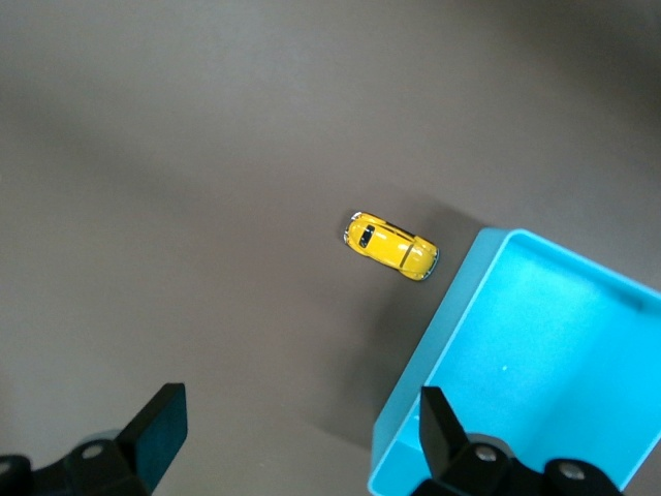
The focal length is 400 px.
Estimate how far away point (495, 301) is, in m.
0.483
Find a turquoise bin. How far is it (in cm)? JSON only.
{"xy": [540, 345], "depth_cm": 48.9}
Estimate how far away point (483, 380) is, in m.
0.501
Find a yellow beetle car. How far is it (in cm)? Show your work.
Position in the image: (373, 237)
Opposite edges: (348, 224), (434, 267)
Size in the image = √((434 − 348)² + (267 − 224)²) = 96 px
Actual size ≈ 10.9 cm
Depth = focal length × actual size / size in the image = 400 × 10.9 / 96 = 45.4 cm
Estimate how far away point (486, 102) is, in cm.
44.3
